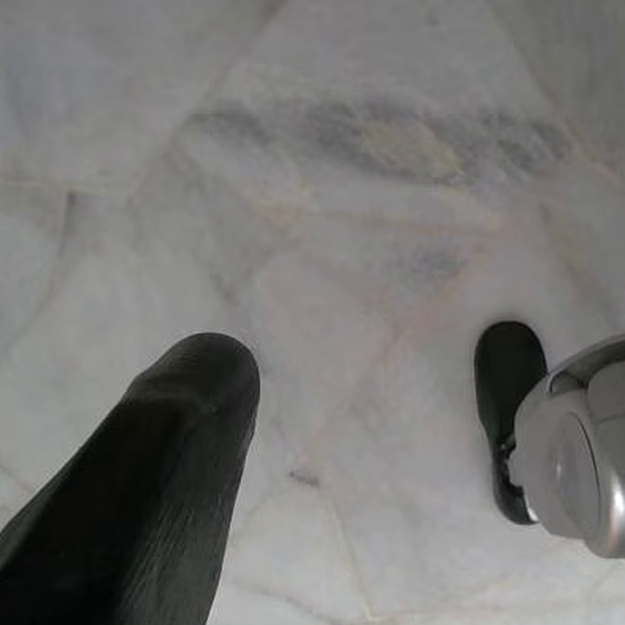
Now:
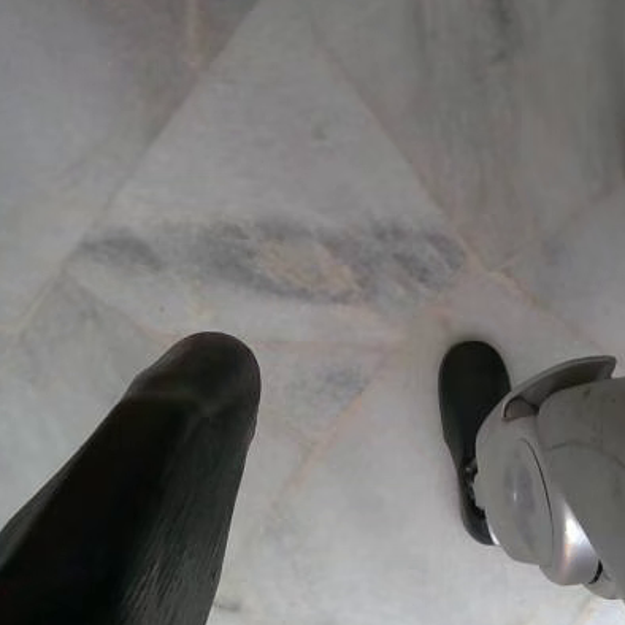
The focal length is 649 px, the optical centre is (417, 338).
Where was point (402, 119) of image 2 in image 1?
[515, 8]
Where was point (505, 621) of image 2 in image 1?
hidden
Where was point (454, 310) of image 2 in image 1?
[554, 198]
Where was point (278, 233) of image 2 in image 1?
[385, 114]
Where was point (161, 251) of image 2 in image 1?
[269, 125]
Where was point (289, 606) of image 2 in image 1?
[368, 485]
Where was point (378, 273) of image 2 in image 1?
[481, 158]
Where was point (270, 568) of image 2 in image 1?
[352, 445]
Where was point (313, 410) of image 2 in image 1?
[407, 289]
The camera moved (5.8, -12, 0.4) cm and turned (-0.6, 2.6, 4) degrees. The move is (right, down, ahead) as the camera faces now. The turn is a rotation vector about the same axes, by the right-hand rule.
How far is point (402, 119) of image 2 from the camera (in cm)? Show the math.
Match in image 1: (515, 8)
Lens distortion: small
Without the rotation = (515, 8) rotated by (0.6, -2.6, -4) degrees = (462, -4)
Shift in y = -4 - 119 = -123 px
Pixels from centre = -4 - 338 = -342 px
Depth = (focal length * move down - pixels from centre * move ahead) / shift = (649 * (-12) - (-342) * 0.4) / (-123) = (-7788 - (-136.8)) / (-123) = -7651.2 / (-123) = 62.2 cm
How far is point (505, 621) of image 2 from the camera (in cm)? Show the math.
Match in image 1: hidden, so can't triangulate
Depth by eye ~ 61.8 cm
